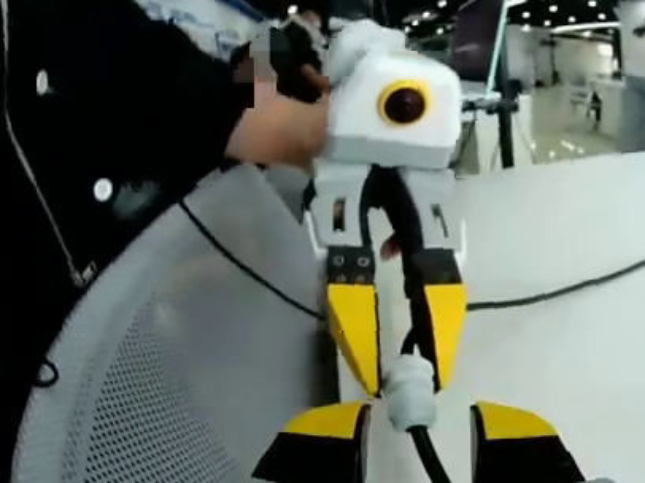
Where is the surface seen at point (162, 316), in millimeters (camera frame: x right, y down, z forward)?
(-112, 50, 209)

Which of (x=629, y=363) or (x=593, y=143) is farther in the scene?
(x=593, y=143)

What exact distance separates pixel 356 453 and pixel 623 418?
19.8 cm

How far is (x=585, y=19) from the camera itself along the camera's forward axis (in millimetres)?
2866

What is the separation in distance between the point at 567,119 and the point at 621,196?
160.83 inches

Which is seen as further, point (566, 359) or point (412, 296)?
point (566, 359)

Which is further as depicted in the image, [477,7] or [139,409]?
[477,7]

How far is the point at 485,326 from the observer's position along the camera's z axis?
259 mm

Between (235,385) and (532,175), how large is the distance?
1.869 feet

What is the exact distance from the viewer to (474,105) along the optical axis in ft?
1.71

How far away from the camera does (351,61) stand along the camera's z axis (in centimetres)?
17.5

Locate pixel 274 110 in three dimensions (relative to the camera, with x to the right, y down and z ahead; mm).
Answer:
(-48, -116, 286)

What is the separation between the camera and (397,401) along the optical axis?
11.7 centimetres

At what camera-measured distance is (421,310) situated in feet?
0.50

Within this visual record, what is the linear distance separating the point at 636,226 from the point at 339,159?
388 mm

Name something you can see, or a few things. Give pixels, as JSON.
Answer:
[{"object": "black cable", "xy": [432, 464]}]

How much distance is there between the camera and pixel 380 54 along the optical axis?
0.513ft

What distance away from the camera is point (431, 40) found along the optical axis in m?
3.91
